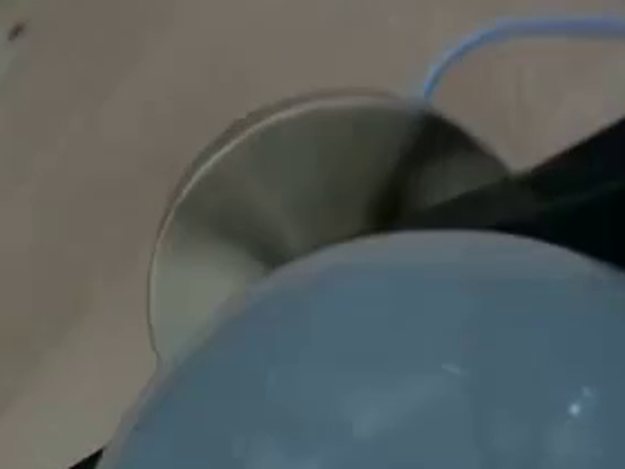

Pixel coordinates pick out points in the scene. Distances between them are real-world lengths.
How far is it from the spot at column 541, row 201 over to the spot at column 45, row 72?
8.6 inches
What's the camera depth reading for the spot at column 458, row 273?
2.7 inches
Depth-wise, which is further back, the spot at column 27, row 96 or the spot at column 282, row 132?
the spot at column 27, row 96
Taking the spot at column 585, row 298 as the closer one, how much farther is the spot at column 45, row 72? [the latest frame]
8.2 inches
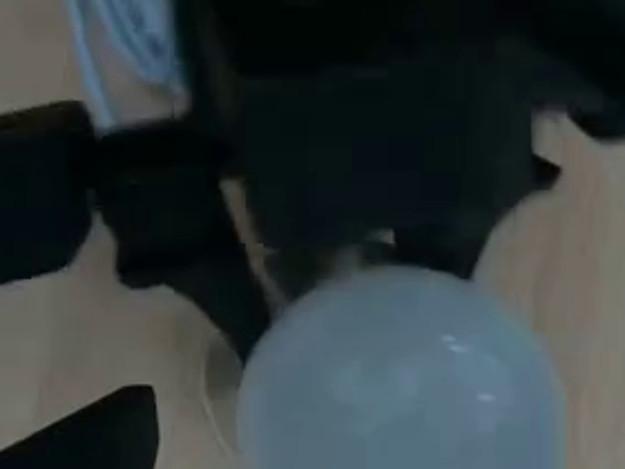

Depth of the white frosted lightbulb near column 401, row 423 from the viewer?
4.6 inches
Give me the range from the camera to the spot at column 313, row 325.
4.9 inches
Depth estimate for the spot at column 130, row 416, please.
3.7 inches
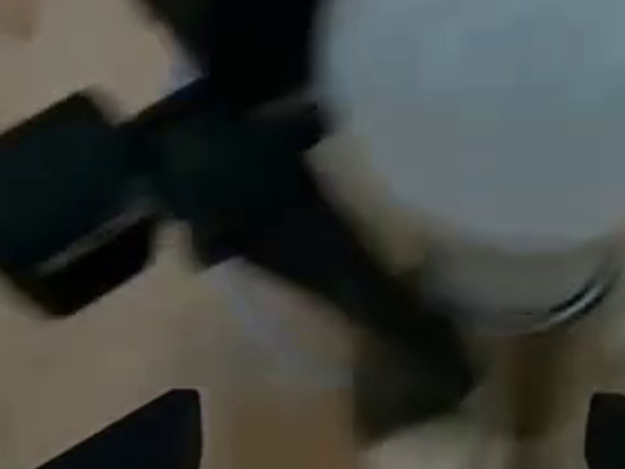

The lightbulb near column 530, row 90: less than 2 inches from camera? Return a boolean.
false
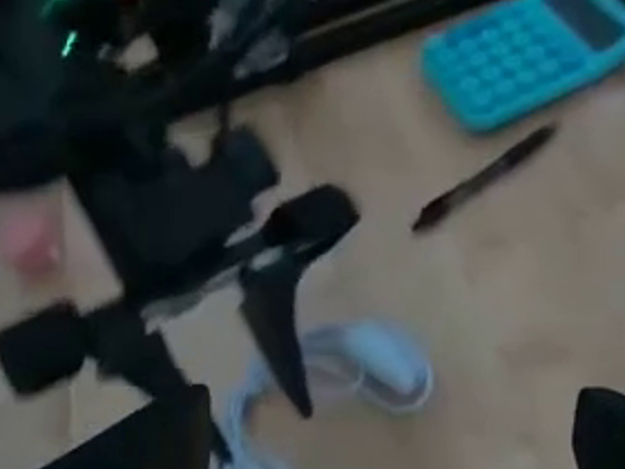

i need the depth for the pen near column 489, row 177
22.0 inches
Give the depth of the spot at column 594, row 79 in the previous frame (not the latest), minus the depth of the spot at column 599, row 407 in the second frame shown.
-6.8 inches
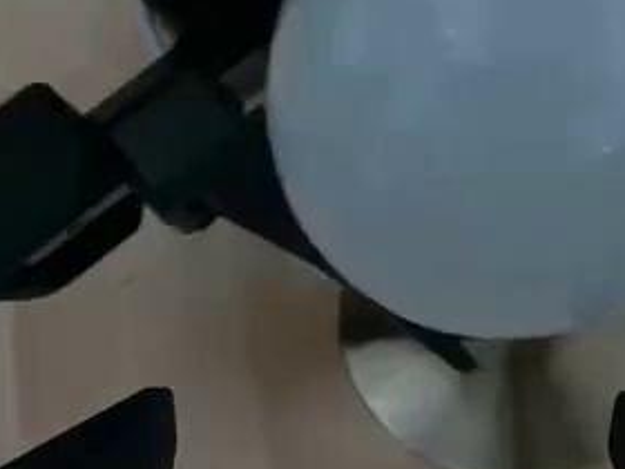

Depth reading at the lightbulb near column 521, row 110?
3.3 inches
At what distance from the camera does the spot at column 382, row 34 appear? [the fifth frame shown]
3.4 inches
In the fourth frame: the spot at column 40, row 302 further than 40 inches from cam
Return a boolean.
false
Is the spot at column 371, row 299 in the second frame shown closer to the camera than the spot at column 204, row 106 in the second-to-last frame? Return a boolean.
true
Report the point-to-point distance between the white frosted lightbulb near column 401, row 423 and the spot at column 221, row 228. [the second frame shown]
2.7 inches
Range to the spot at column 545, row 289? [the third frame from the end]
5.6 inches
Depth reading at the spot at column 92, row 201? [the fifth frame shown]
5.5 inches
